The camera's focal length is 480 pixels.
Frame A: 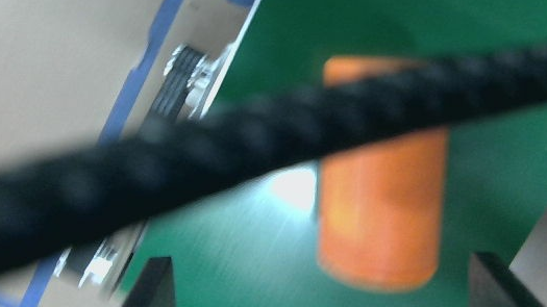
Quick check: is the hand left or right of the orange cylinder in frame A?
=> left
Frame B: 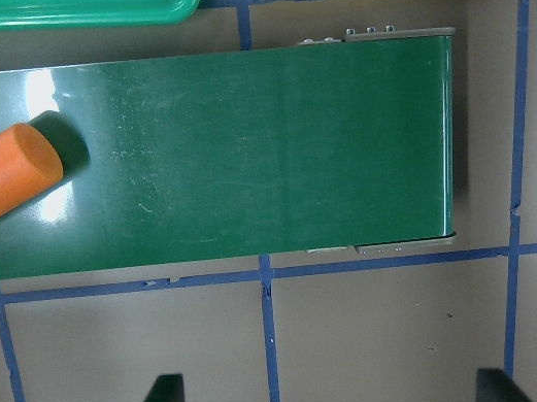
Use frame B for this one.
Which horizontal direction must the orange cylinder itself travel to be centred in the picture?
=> right
